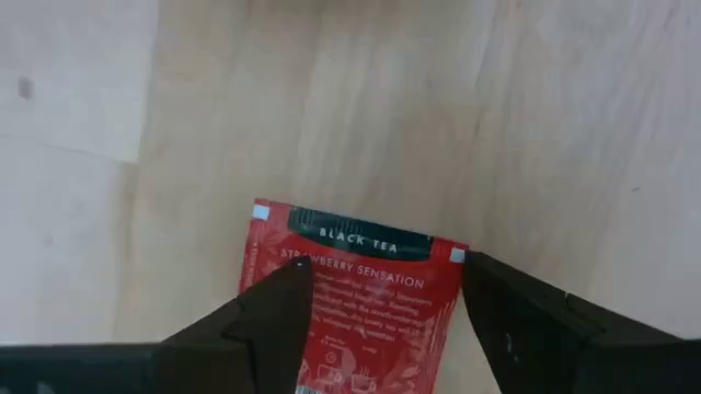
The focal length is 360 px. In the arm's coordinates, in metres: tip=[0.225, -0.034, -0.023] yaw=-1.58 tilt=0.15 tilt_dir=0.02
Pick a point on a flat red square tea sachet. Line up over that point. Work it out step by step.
Flat red square tea sachet: at (351, 296)
Spot straight below the gripper: (386, 262)
Error right in the image ~ -0.011 m
Error up in the image ~ -0.006 m
Image right, in the arm's axes = (cos(yaw), sin(yaw)) = (cos(-1.58), sin(-1.58)) = (-0.009, -1.000)
Image up, in the arm's axes = (-sin(yaw), cos(yaw)) = (1.000, -0.009)
Move = error right * image right + error up * image up = -0.011 * (-0.009, -1.000) + (-0.006) * (1.000, -0.009) = (-0.006, 0.011) m
Target = tip + move = (0.225, -0.034) + (-0.006, 0.011) = (0.219, -0.023) m
Distance to move = sqrt((-0.006)**2 + 0.011**2) = 0.013 m
Lined up already (within 0.02 m)? 0.013 < 0.02, so yes
